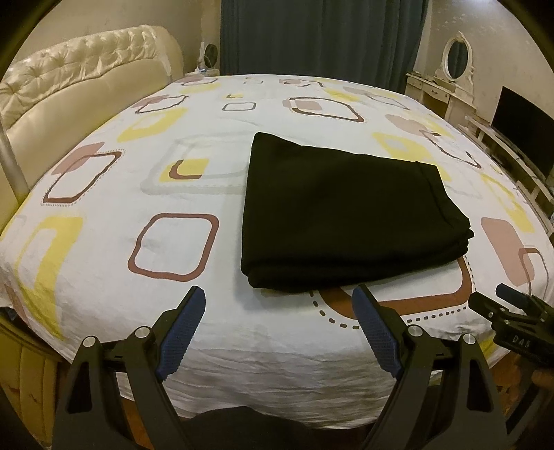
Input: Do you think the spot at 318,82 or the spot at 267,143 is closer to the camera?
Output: the spot at 267,143
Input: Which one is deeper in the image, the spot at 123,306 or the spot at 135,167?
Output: the spot at 135,167
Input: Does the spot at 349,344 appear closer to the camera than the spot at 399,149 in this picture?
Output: yes
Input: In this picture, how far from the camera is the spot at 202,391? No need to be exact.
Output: 165 mm
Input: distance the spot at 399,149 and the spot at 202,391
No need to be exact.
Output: 614 mm
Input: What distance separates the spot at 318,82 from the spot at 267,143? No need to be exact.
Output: 1095 mm
